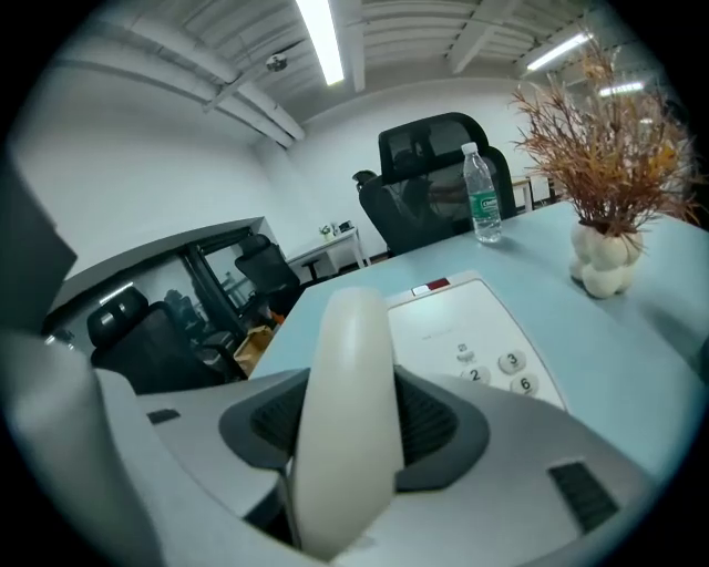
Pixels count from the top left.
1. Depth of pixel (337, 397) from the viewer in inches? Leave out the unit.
3.1
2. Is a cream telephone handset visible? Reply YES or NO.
YES.
